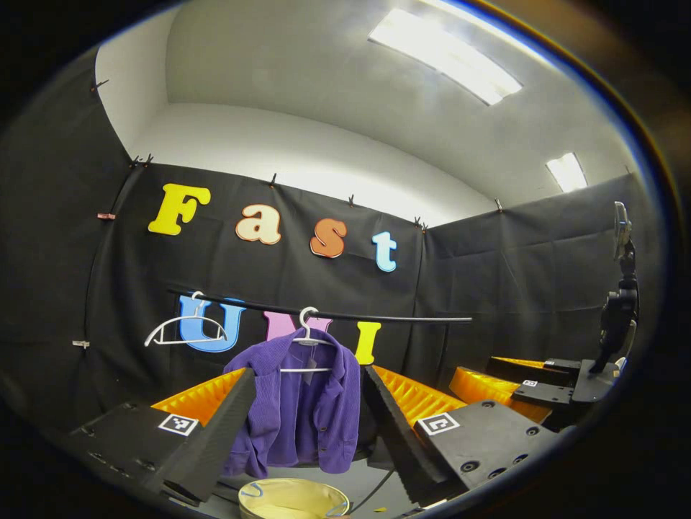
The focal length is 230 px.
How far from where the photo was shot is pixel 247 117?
1.657 meters

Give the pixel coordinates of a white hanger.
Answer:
(305, 339)

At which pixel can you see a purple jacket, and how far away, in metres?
(298, 411), 0.545 metres

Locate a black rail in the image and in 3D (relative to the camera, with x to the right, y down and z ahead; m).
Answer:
[353, 316], at (0.021, 0.154, 0.533)

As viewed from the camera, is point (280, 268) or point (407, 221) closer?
point (280, 268)

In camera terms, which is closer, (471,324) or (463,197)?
(471,324)

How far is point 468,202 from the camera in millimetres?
2484

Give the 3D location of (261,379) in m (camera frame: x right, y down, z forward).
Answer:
(-0.178, 0.308, 0.428)

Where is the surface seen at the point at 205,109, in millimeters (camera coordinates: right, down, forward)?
(-1291, -1727, 1493)

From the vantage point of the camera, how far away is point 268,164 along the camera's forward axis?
1605 millimetres

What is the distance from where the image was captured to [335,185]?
1795 millimetres

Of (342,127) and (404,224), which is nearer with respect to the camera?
(404,224)

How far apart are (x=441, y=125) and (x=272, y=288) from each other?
2304mm

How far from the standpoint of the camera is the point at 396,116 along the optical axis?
5.965ft

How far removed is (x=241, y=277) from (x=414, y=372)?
115.5 cm

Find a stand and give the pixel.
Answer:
[619, 311]

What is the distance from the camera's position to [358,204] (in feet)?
4.736

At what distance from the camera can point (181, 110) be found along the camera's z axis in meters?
1.371

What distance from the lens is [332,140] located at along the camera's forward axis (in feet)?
6.362

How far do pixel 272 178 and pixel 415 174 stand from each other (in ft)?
5.259

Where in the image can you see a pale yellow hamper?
[293, 499]

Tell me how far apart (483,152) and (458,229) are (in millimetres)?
1686
